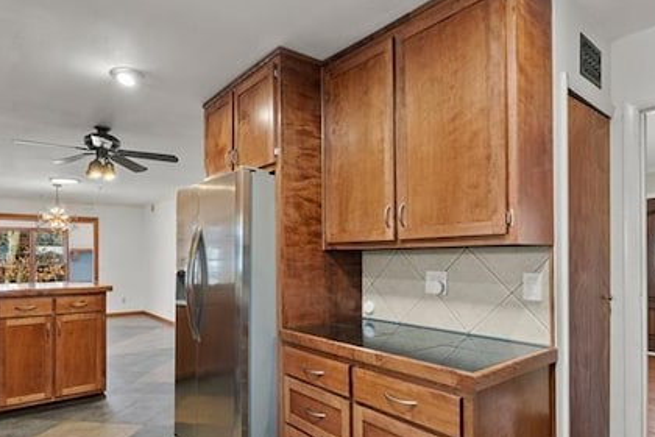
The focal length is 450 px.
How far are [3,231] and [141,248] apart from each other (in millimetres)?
2472

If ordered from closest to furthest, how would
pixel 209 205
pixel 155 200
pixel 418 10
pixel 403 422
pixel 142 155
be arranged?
pixel 403 422
pixel 418 10
pixel 209 205
pixel 142 155
pixel 155 200

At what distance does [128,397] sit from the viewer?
3834 mm

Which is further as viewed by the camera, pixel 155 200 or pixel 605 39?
pixel 155 200

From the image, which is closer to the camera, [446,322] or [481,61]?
[481,61]

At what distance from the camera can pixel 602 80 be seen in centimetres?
229

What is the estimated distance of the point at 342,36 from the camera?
91.7 inches

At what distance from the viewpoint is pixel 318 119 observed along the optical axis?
102 inches

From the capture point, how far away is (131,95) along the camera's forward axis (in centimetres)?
305

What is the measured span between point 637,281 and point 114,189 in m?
6.95

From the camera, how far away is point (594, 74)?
222 cm

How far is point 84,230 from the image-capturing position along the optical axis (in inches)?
344

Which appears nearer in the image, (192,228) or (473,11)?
(473,11)

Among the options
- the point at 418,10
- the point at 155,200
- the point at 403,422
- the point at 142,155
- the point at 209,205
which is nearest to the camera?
the point at 403,422

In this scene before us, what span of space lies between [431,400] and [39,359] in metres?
3.39

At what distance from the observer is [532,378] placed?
5.66ft

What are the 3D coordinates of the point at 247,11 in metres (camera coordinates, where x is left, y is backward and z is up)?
(0.37, -2.07, 0.92)

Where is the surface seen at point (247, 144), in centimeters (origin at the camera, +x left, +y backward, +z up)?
(48, -269, 43)

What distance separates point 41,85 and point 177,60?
1.01m

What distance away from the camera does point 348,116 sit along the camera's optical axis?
94.7 inches

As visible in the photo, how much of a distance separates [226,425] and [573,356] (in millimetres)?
1697

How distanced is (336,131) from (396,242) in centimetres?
74

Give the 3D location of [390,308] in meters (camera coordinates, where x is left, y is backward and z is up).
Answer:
(-0.35, -2.57, -0.52)
